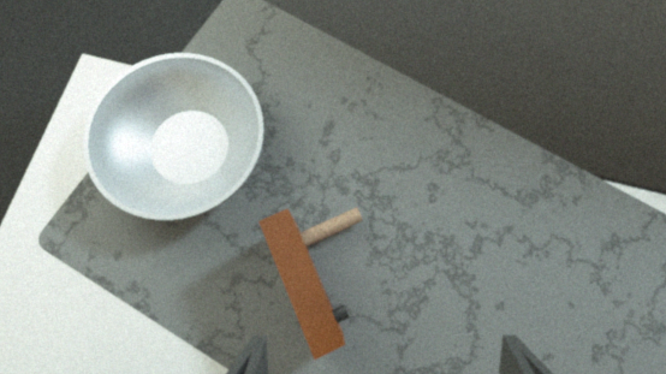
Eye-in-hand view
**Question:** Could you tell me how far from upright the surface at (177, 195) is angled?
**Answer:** 56 deg.

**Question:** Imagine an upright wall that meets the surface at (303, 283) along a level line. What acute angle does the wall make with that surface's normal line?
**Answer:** 0 deg.

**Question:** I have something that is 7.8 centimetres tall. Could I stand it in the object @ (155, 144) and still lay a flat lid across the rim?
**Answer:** No.

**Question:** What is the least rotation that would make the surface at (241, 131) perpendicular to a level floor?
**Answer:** 54 deg.

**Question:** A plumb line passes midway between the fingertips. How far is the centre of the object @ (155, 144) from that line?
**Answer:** 24.3 centimetres.

